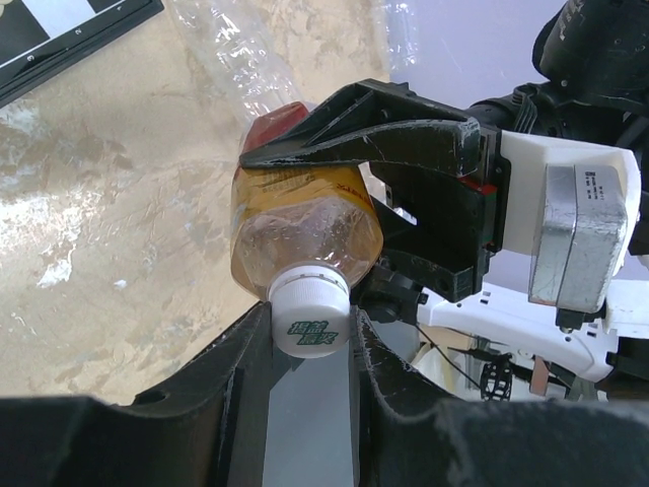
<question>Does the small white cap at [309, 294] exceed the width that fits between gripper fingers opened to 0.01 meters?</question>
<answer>yes</answer>
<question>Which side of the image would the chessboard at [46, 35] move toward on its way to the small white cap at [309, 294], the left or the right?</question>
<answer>right</answer>
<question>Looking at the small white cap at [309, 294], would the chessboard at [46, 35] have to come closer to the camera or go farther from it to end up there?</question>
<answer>closer</answer>
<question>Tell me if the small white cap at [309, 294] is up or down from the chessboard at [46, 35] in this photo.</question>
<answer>down</answer>
